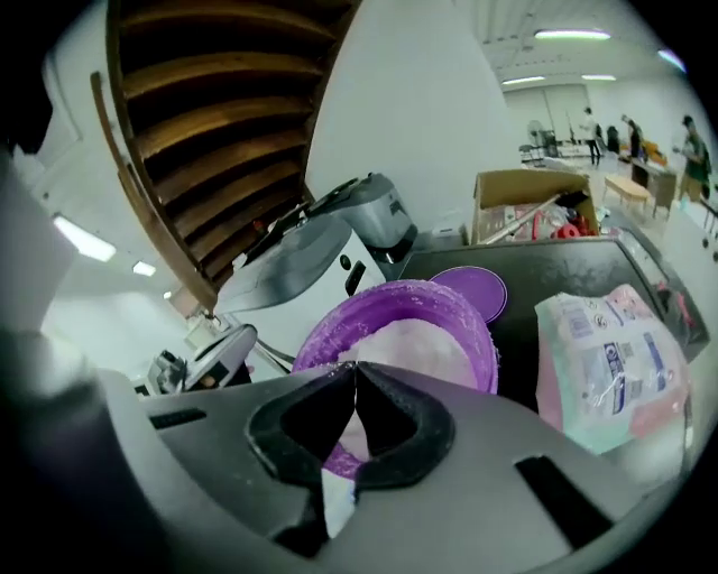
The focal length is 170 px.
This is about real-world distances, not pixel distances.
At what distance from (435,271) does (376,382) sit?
1.216ft

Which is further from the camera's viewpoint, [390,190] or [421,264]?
[390,190]

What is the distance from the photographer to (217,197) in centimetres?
89.3

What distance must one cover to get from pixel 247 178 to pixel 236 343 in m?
1.415

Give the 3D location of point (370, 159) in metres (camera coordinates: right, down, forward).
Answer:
(0.096, -0.958, 1.161)

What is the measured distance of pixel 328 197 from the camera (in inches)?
35.44

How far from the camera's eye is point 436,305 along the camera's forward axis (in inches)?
5.58

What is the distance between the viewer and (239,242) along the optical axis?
4.583 ft

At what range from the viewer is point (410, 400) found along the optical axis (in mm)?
63

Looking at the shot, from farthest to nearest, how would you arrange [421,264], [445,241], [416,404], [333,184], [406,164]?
[333,184] → [406,164] → [445,241] → [421,264] → [416,404]

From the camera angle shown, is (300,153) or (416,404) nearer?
(416,404)

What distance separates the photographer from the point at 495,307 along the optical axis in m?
0.241

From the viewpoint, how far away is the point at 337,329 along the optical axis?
0.603 ft

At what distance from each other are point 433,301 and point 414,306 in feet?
0.082

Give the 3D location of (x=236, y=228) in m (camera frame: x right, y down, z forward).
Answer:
(-1.026, -0.446, 1.202)

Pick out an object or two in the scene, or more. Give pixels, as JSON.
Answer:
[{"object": "thin white scoop", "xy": [334, 505]}]

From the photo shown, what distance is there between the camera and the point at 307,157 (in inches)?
51.40

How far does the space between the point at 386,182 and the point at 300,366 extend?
3.617ft
